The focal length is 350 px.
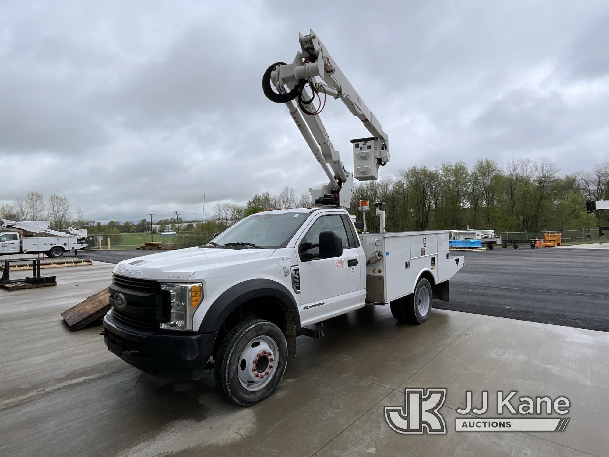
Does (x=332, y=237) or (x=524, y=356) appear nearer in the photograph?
(x=332, y=237)

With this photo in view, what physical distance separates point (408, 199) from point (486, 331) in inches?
1680

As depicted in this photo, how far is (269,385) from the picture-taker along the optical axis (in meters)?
3.59

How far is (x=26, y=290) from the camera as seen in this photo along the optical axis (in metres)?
10.9

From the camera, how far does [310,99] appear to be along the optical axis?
20.0 feet

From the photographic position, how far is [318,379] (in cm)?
402

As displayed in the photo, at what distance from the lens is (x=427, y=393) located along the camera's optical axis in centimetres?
361

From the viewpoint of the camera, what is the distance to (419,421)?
3.14m

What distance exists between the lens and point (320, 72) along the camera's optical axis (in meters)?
5.49

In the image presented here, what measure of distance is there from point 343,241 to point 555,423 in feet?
9.52

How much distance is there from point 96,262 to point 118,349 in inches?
837

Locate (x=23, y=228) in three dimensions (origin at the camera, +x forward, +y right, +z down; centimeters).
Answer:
(2614, -2085, -3)

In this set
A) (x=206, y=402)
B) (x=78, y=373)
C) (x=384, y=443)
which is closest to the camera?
(x=384, y=443)

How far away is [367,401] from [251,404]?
1.14m

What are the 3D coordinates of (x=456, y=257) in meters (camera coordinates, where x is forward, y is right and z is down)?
(7.69, 3.33, 0.63)

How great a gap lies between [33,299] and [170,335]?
868 cm

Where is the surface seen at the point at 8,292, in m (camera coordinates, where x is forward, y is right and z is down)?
(10.56, -8.89, 1.91)

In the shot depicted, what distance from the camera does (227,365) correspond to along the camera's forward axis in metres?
3.22

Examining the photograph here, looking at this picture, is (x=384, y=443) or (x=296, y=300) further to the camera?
(x=296, y=300)

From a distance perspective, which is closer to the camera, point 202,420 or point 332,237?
point 202,420

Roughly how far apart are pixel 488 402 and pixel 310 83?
16.7ft

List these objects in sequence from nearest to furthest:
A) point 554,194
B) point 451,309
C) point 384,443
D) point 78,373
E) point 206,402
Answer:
point 384,443 < point 206,402 < point 78,373 < point 451,309 < point 554,194

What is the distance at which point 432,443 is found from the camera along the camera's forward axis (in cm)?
285
